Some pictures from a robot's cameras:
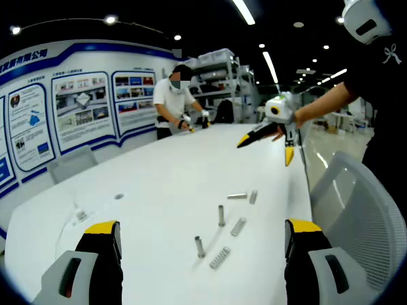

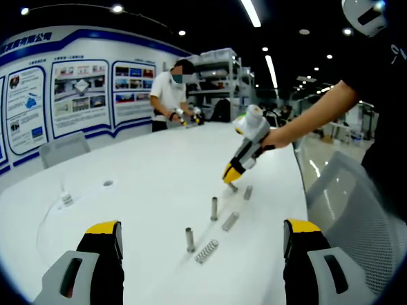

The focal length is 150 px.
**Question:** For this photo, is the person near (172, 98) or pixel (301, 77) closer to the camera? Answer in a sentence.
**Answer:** Pretty sure it's the person near (172, 98).

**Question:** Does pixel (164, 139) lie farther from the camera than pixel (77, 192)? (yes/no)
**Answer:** Yes.

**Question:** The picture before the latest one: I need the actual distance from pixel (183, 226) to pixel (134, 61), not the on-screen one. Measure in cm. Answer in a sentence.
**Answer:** That's roughly 275.9 cm.

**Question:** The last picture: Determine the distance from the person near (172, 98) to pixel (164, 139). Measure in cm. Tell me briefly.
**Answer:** approx 65.2 cm

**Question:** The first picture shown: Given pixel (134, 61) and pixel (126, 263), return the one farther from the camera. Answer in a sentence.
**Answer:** Pixel (134, 61), it's more distant.

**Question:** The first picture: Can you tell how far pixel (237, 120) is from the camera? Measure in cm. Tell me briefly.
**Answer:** Estimated at 229.8 cm.

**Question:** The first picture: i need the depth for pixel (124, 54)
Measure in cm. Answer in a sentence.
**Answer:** It's 182.6 cm away.

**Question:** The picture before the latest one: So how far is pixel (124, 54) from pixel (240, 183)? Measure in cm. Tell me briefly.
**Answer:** Approximately 268.9 cm.

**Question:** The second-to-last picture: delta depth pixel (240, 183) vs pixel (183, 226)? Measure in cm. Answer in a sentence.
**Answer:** That's about 15.5 cm.

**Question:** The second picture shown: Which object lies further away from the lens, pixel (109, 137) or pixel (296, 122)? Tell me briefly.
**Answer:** Farther: pixel (109, 137)

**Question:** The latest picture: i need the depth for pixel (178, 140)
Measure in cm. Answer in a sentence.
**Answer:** The camera is 98.3 cm from pixel (178, 140).

